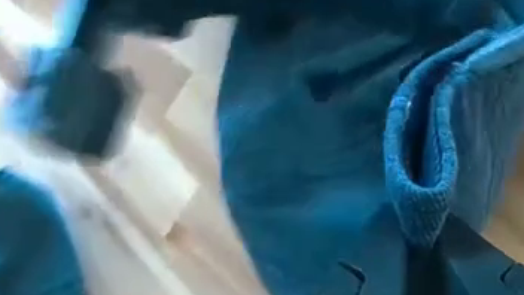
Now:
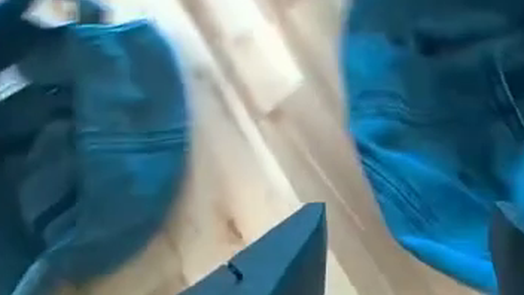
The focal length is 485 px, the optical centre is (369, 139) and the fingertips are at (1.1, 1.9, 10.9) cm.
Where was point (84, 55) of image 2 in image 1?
out of view
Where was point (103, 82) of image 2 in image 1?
out of view
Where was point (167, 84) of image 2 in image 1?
[39, 233]
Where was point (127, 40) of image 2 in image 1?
out of view
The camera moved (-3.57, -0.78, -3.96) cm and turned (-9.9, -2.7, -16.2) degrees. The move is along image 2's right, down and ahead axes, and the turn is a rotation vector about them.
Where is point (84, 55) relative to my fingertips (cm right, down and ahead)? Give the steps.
Same point in image 1: out of view, so can't triangulate
Estimated depth ~ 25.1 cm
Right of the camera ~ -14.9 cm
Down from the camera ~ -4.4 cm
From the fingertips = (right, down, depth) - fingertips = (-14.9, -4.4, 25.1) - (1.1, 1.9, 10.9) = (-16.0, -6.3, 14.2) cm
Between the fingers? no
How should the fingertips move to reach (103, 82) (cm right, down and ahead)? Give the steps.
Same point in image 1: out of view, so can't triangulate
Estimated depth ~ 25.9 cm
Right of the camera = (x - centre x) * depth / focal length = (103 - 369) * 25.9 / 485 = -14.2 cm
Down from the camera = (y - centre y) * depth / focal length = (82 - 139) * 25.9 / 485 = -3.0 cm
From the fingertips = (right, down, depth) - fingertips = (-14.2, -3.0, 25.9) - (1.1, 1.9, 10.9) = (-15.3, -4.9, 15.0) cm
Between the fingers? no
